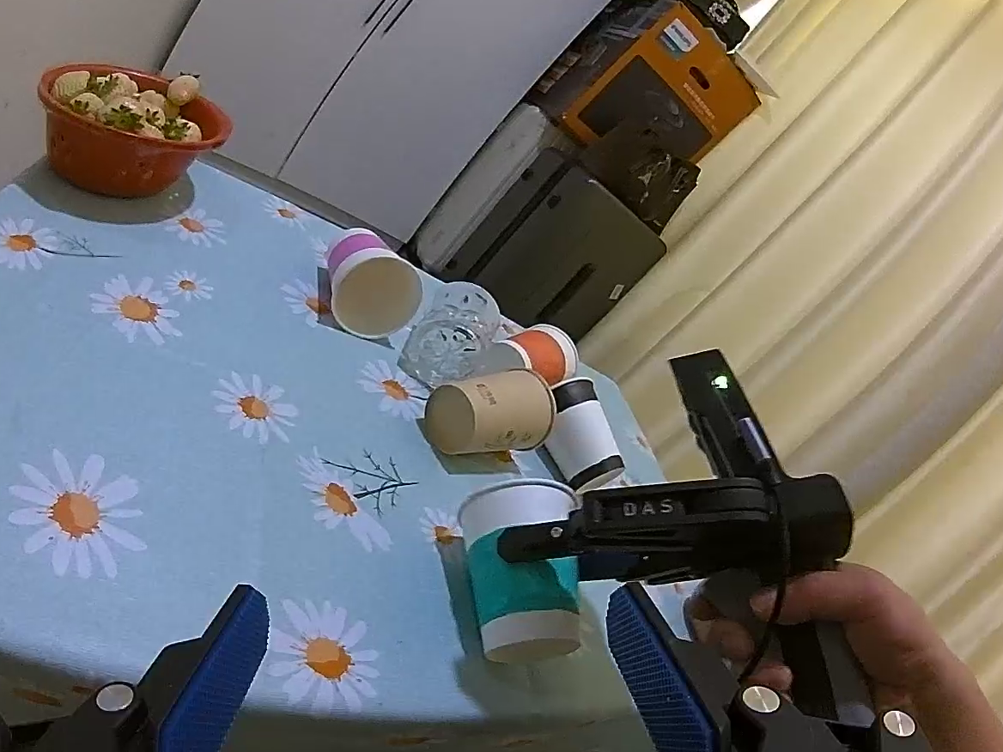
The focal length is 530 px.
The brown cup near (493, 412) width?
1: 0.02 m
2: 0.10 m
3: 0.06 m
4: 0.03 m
3
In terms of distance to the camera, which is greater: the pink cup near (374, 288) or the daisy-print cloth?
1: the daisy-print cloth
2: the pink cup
2
